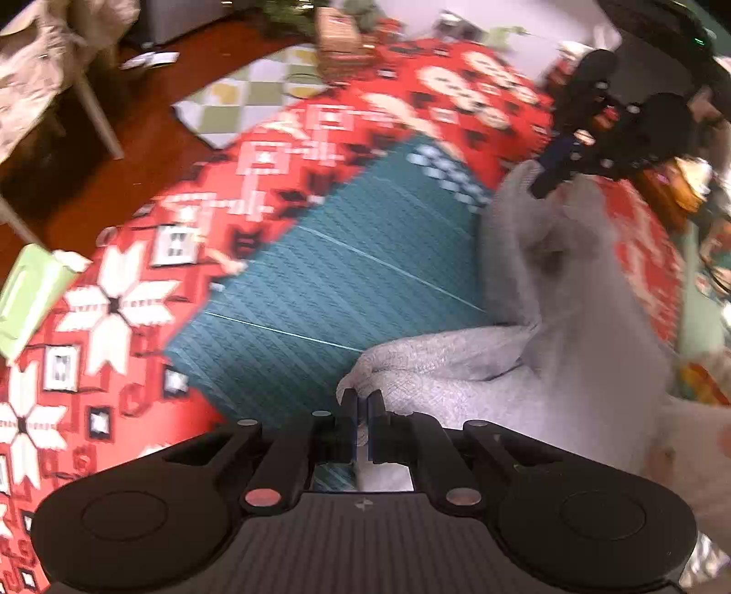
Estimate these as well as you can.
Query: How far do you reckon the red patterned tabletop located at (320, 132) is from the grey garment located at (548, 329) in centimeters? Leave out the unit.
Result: 26.3
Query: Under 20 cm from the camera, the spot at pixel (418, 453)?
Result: yep
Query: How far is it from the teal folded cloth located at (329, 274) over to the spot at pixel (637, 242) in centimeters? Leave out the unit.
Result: 44.2
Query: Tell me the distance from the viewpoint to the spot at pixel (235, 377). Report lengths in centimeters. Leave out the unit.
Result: 20.1
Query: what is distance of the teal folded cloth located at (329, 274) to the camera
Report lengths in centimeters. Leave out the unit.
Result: 23.5
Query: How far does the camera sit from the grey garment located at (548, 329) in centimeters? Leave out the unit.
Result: 26.2
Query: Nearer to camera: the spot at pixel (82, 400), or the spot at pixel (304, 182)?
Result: spot at pixel (82, 400)
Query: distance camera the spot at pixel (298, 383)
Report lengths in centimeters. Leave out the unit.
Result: 21.0
